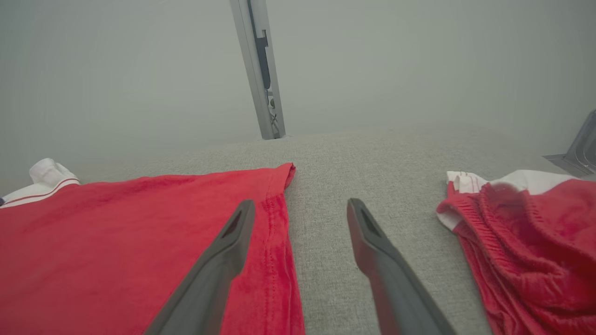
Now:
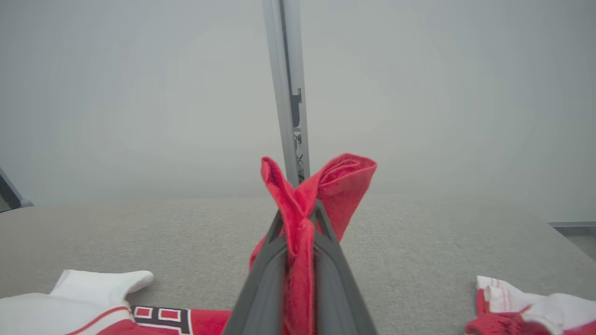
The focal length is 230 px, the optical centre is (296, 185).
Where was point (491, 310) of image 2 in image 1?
[461, 192]
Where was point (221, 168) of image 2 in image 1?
[191, 128]
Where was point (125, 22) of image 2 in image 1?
out of view
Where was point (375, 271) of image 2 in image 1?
[350, 181]
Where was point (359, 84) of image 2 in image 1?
[327, 24]
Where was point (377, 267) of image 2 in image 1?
[352, 178]
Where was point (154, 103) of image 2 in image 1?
[107, 59]
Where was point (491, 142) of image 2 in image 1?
[458, 81]
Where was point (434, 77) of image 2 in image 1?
[401, 13]
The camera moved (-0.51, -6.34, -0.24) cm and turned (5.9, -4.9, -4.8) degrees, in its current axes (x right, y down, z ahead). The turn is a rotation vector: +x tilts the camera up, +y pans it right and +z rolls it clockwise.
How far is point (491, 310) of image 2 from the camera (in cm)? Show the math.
In image 1: (461, 192)
Lens distortion: too large to triangulate
Depth by eye ≈ 17.9 cm
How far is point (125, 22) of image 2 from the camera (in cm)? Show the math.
In image 1: out of view, so can't triangulate
Depth by eye ≈ 52.1 cm
